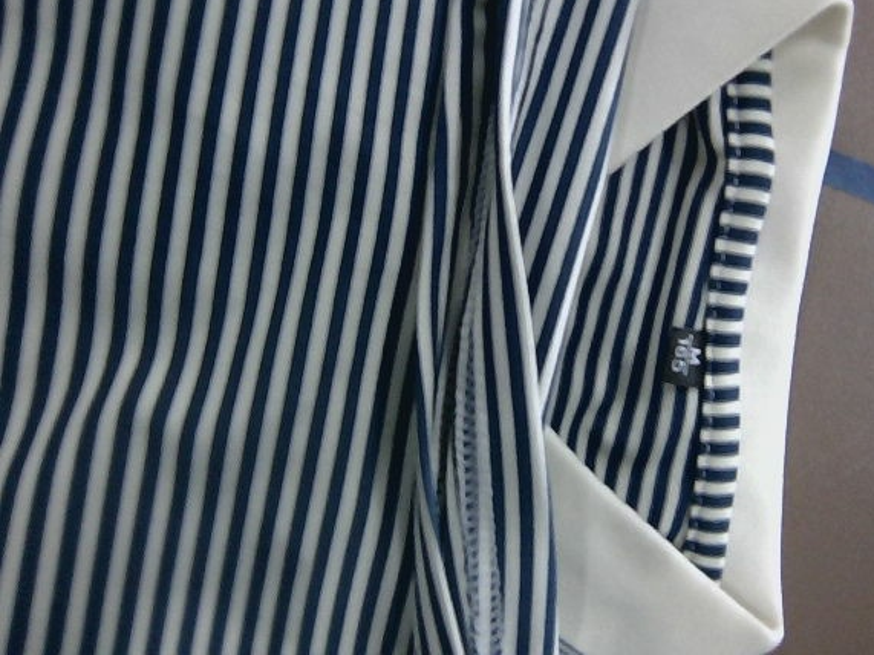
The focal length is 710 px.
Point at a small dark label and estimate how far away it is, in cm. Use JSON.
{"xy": [684, 348], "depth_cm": 17.2}
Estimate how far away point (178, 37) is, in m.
0.143
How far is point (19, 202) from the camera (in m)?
0.137
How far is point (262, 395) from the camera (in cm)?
14.8
